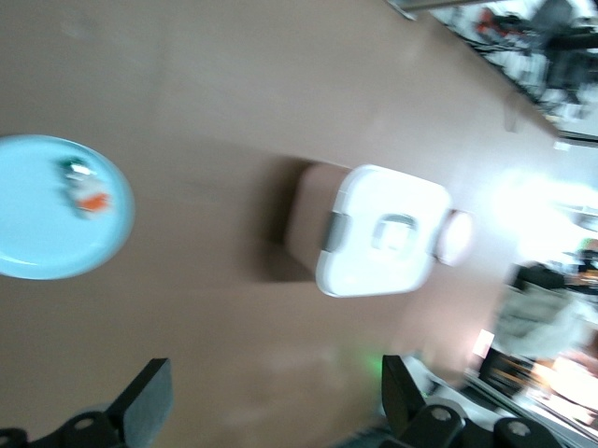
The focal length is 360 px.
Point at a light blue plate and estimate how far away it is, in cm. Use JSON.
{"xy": [47, 240], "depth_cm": 46.7}
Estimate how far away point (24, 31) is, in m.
0.394
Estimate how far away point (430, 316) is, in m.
1.257
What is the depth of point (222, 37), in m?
0.525
